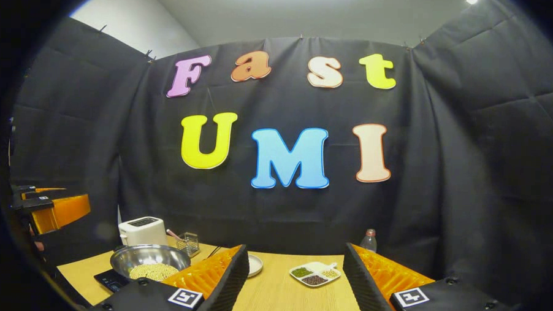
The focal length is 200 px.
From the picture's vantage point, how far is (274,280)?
0.571m

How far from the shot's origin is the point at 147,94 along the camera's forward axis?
1.082 metres

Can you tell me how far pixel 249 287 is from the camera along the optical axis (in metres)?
0.516

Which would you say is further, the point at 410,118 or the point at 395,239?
the point at 410,118

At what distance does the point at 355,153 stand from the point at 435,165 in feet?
1.367

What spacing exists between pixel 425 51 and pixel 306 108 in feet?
2.935

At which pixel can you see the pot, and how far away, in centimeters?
(149,261), 49.2 centimeters

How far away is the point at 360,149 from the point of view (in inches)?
33.89

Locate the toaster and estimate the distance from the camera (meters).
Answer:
[142,231], 0.595 meters

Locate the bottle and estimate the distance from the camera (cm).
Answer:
(369, 241), 53.4 cm

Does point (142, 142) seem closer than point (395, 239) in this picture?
No

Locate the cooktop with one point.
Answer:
(108, 278)

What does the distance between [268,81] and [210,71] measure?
410mm

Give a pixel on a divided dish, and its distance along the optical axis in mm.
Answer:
[316, 275], 583 mm

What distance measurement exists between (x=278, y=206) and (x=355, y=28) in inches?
85.64

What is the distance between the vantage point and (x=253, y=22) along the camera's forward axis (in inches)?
72.54

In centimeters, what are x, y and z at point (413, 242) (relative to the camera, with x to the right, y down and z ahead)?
(64.9, 47.2, 68.6)

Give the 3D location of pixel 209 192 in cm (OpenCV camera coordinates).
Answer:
(-34.1, 20.7, 94.5)

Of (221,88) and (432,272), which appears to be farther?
(221,88)

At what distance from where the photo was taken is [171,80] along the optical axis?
111.0cm

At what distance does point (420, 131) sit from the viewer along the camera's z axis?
77.7cm

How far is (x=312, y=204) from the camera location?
862 millimetres
